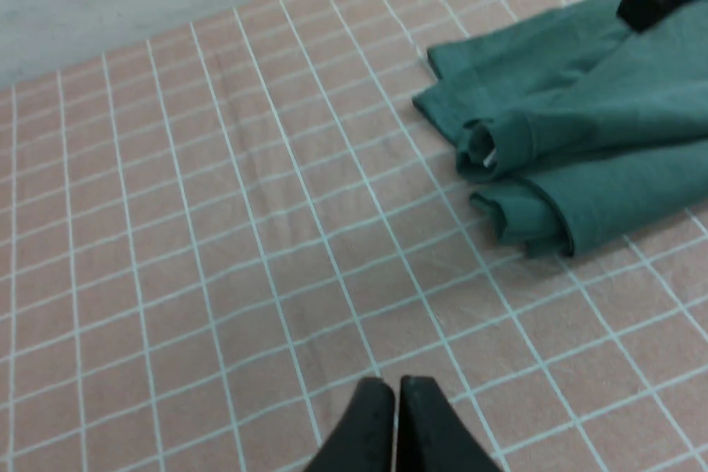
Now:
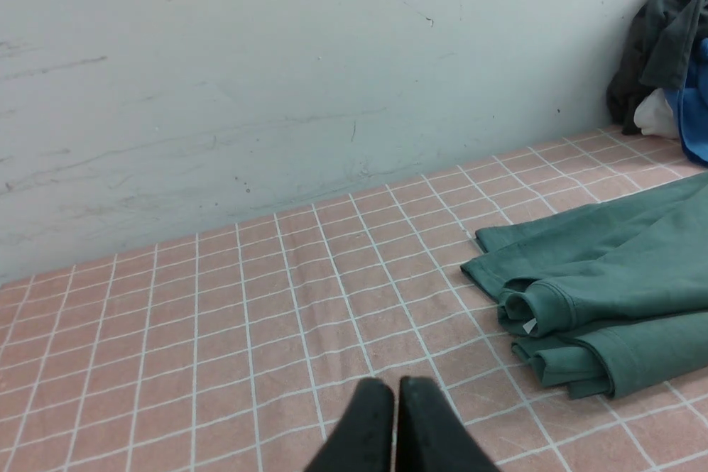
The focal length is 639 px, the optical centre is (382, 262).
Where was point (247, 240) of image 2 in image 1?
[163, 62]
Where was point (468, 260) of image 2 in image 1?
[420, 89]
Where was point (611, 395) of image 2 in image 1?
[569, 255]
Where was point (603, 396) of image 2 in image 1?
[562, 256]
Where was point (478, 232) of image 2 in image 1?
[431, 50]
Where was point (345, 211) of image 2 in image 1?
[274, 20]
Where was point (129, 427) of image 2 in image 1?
[71, 310]
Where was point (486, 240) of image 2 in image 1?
[439, 61]
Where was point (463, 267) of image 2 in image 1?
[415, 100]
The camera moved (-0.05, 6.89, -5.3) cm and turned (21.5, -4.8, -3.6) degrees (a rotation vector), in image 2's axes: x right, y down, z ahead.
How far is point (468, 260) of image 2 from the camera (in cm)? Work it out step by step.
Same point in image 1: (420, 89)
Lens distortion: small
Without the rotation = (420, 89) rotated by (-21.5, 4.8, 3.6) degrees = (476, 337)
Parallax in y = 337 - 260 = 77 px
Pixels from centre = 337 - 262 = 75 px
Depth = (focal length × move down - pixels from centre × move ahead) / parallax = (639 × 6.89 - 75 × (-5.3)) / 77 = (4402.71 - (-397.5)) / 77 = 4800.21 / 77 = 62.3 cm
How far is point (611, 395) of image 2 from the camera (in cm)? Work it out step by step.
Same point in image 1: (569, 255)
Lens distortion: small
Without the rotation = (569, 255) rotated by (-21.5, 4.8, 3.6) degrees = (638, 525)
Parallax in y = 525 - 395 = 130 px
Pixels from centre = 525 - 262 = 263 px
Depth = (focal length × move down - pixels from centre × move ahead) / parallax = (639 × 6.89 - 263 × (-5.3)) / 130 = (4402.71 - (-1393.9)) / 130 = 5796.61 / 130 = 44.6 cm
